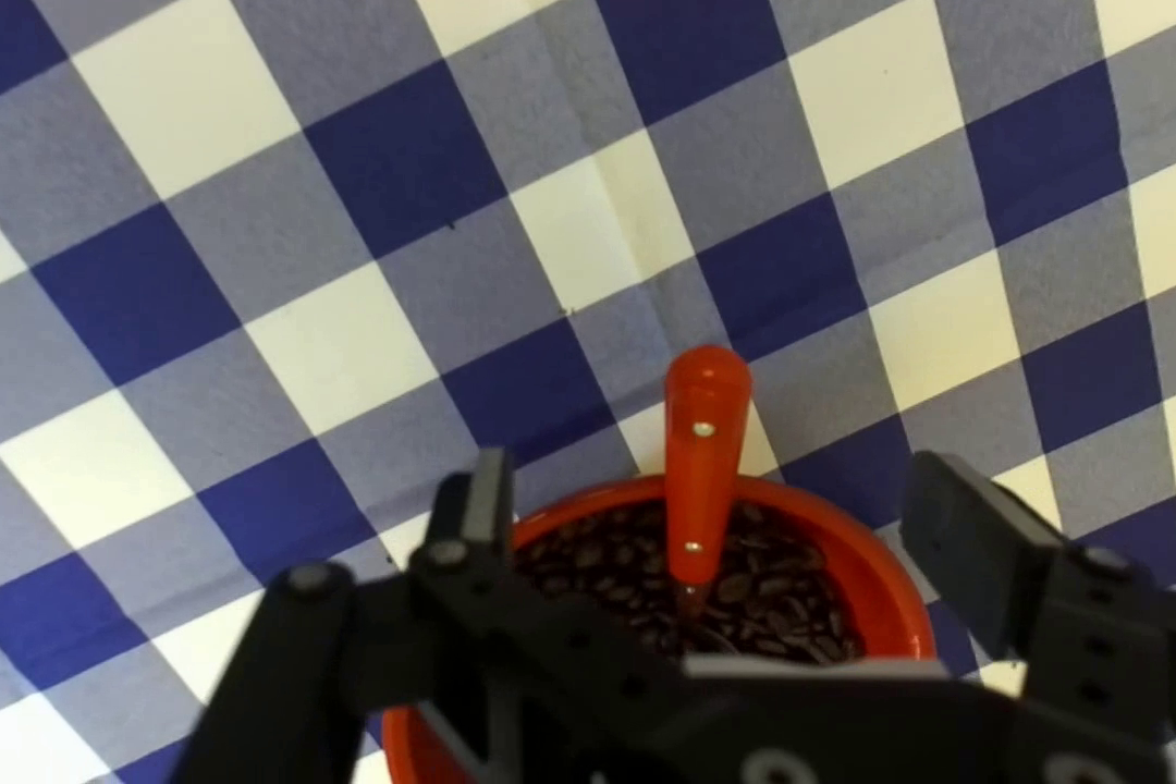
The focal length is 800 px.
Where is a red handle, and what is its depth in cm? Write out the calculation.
Pixel: (695, 524)
Edge pixels: (666, 464), (737, 464)
Apparent size = 737 - 666 = 71 px
Actual size: about 1.9 cm
Depth = focal length * actual size / apparent size = 800 * 1.9 / 71 = 21.4 cm
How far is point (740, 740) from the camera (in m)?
0.075
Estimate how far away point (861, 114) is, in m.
0.239
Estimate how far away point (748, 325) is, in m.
0.259
